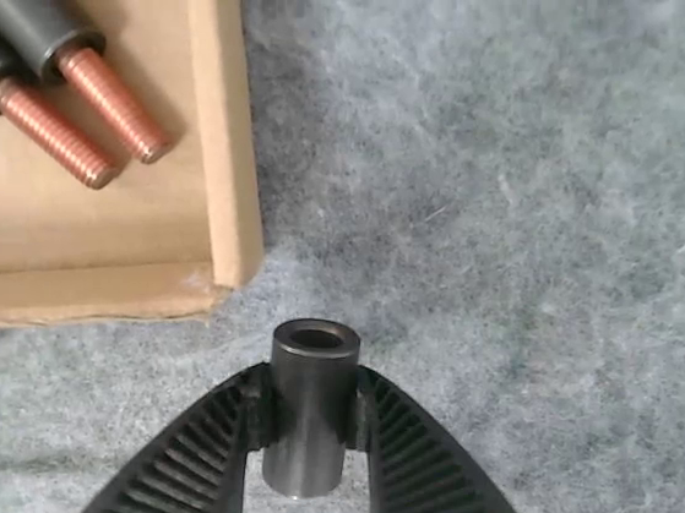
Q1. How wide does the hand have to open to take the black sleeve at column 311, row 398? Roughly is fine. Reply in plain English.
A1. The black sleeve at column 311, row 398: about 2 cm.

Q2. What's the biggest dimension of the black sleeve at column 311, row 398? Roughly is fine. Reply in plain English.
A2. Probably 4 cm.

Q3. Now find how far the black sleeve at column 311, row 398 is from the cardboard box at column 226, row 147. Roughly is fine. Reply in plain English.
A3. roughly 5 cm

